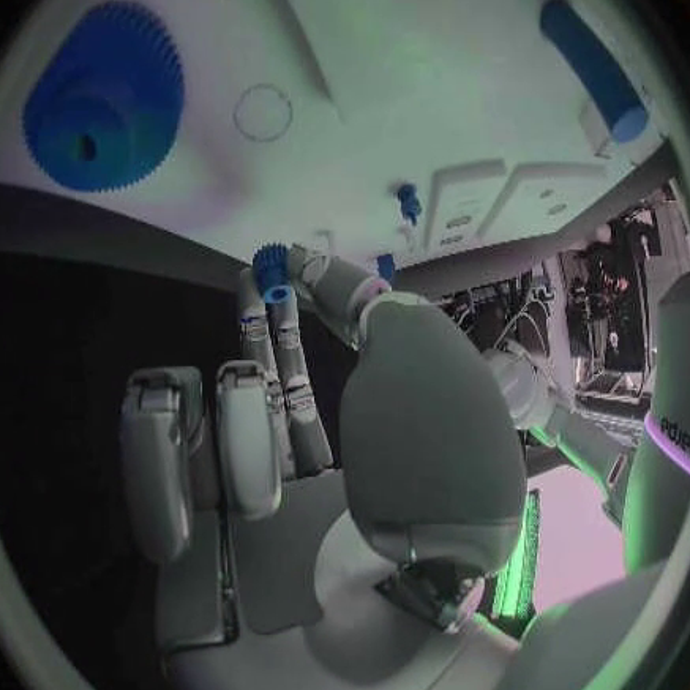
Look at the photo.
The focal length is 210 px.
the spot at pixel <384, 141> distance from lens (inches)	3.5
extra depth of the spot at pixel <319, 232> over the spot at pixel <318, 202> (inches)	1.5
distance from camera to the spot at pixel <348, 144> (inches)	3.5
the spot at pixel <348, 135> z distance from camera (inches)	3.3
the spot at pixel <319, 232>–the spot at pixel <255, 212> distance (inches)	2.4
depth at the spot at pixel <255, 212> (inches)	4.7
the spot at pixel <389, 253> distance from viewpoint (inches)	9.3
